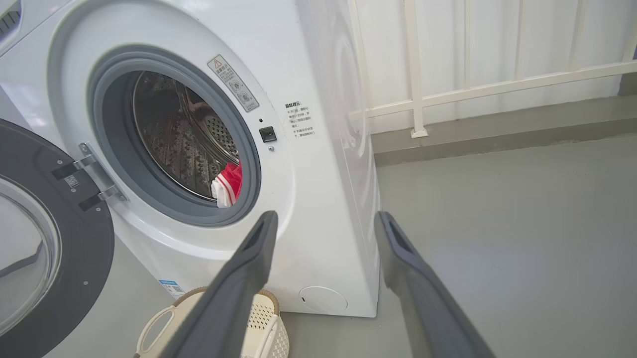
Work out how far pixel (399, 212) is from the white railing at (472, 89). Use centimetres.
60.9
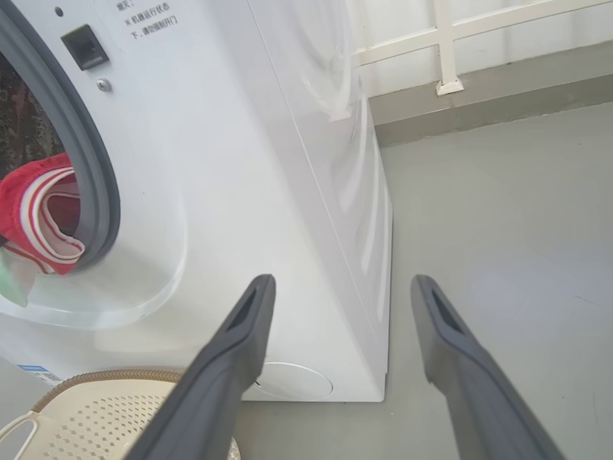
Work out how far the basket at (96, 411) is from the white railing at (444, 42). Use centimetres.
103.4
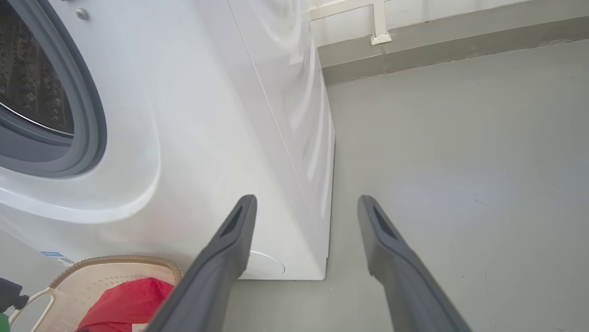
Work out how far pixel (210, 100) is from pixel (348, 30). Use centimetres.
88.9
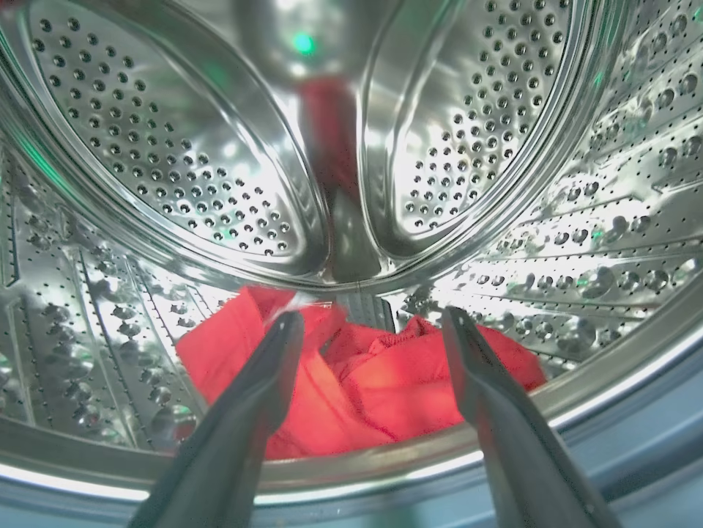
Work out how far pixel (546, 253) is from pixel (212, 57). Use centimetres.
32.1
